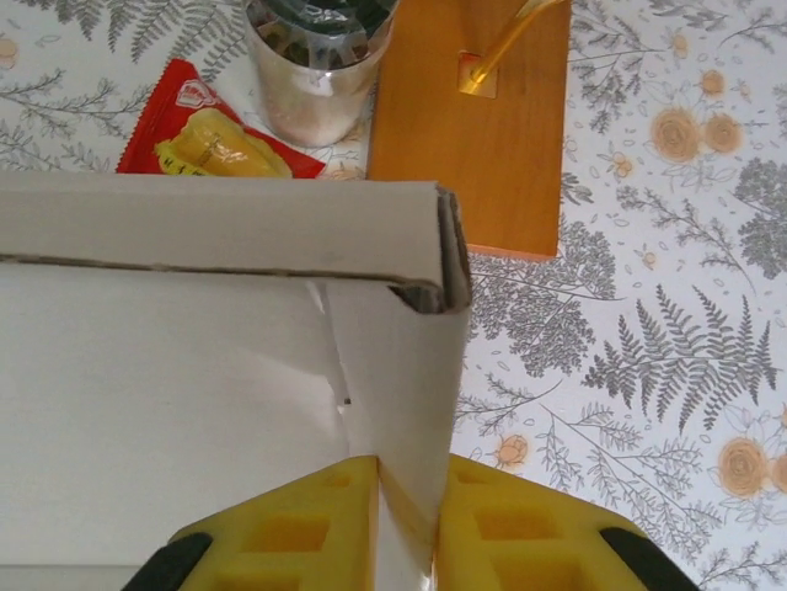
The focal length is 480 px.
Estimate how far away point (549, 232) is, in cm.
29.3
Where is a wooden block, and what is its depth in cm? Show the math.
Pixel: (493, 150)
Edge pixels: (374, 119), (562, 130)
Size in the image = √((562 - 374)² + (130 - 119)²) = 188 px
Actual size ≈ 11.9 cm
Depth = focal length × actual size / size in the image = 480 × 11.9 / 188 = 30.4 cm
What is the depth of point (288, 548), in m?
0.070
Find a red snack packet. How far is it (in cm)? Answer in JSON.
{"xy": [189, 132], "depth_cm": 23.7}
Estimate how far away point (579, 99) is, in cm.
32.7
